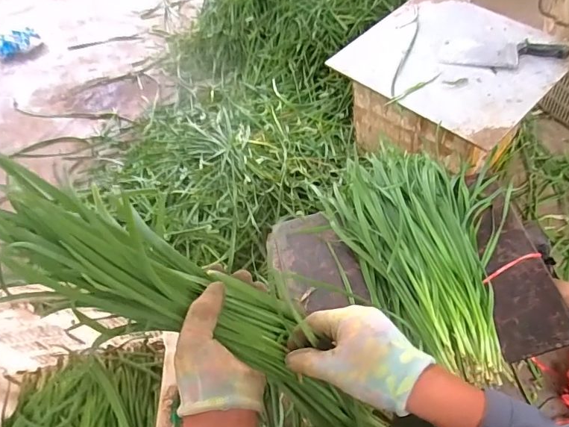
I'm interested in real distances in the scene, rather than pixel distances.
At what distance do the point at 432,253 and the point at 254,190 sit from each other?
593 millimetres

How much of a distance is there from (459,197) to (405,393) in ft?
1.728

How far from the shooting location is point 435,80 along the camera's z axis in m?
0.936

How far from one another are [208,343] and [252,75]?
1.228 m

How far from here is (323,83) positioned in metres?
1.374

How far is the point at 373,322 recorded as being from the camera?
357 millimetres

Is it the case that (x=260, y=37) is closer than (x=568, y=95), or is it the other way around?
(x=568, y=95)

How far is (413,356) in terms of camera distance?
13.22 inches

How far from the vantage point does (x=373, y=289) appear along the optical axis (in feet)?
2.272

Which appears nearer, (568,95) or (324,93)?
(568,95)

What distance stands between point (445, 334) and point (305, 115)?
2.970 feet

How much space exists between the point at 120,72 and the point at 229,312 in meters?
1.549

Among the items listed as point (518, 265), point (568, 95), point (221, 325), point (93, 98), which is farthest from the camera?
point (93, 98)

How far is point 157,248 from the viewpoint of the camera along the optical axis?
1.407ft

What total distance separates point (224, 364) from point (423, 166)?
566mm

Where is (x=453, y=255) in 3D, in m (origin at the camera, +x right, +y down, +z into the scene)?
(0.264, 0.065, 0.625)

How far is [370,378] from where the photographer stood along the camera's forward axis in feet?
1.089

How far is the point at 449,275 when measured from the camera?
0.608 m

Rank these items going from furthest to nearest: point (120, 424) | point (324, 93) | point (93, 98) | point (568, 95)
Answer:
point (93, 98)
point (324, 93)
point (568, 95)
point (120, 424)

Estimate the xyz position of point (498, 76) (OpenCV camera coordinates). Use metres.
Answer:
(0.476, -0.300, 0.915)

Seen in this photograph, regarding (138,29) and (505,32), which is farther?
(138,29)

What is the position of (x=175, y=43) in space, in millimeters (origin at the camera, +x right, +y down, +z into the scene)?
(-367, -597, 1745)

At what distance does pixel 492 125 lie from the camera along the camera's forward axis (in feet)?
2.741
